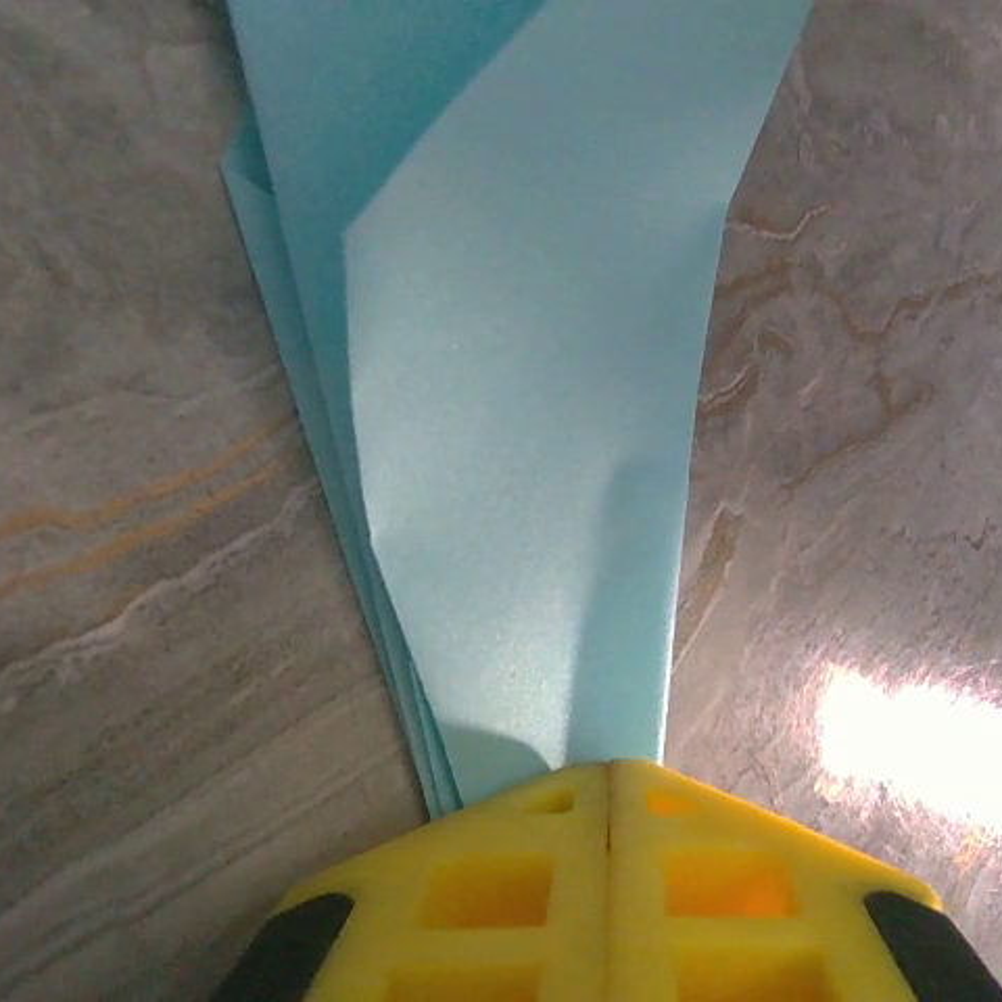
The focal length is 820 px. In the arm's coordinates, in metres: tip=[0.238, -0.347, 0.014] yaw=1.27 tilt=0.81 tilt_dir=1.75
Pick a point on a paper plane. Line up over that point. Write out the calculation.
Paper plane: at (541, 416)
Going straight down, the gripper lands at: (582, 800)
Offset right in the image ~ -0.006 m
Offset up in the image ~ 0.044 m
Image right, in the arm's axes = (cos(yaw), sin(yaw)) = (cos(1.27), sin(1.27)) = (0.296, 0.955)
Image up, in the arm's axes = (-sin(yaw), cos(yaw)) = (-0.955, 0.296)
Move = offset right * image right + offset up * image up = -0.006 * (0.296, 0.955) + 0.044 * (-0.955, 0.296) = (-0.044, 0.007) m
Target = tip + move = (0.238, -0.347) + (-0.044, 0.007) = (0.194, -0.340) m
Length of the move = sqrt((-0.044)**2 + 0.007**2) = 0.045 m
Lined up before the move (within 0.02 m)? 0.045 >= 0.02, so no
